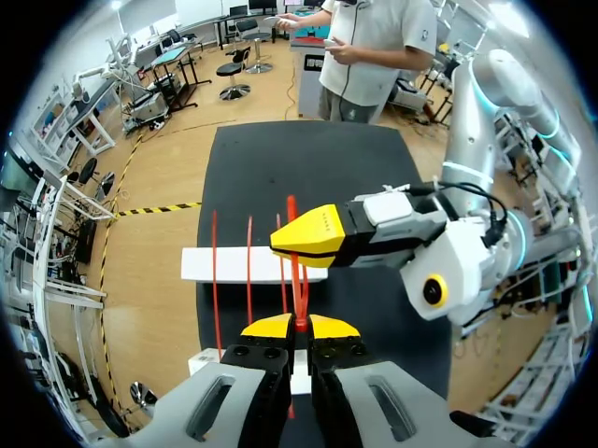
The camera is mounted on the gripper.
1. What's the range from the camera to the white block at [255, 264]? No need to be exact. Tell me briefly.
Maybe 34 centimeters.
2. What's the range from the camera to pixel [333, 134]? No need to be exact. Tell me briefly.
Maybe 60 centimeters.
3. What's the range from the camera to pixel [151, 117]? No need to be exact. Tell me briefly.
Maybe 150 centimeters.
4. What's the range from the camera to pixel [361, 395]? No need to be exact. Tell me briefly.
Maybe 4 centimeters.
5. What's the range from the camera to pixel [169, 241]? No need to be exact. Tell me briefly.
Maybe 121 centimeters.
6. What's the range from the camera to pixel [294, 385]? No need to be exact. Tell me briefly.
Maybe 27 centimeters.
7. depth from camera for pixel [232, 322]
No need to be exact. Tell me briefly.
40 centimeters.
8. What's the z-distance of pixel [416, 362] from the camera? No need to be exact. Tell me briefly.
Around 38 centimeters.
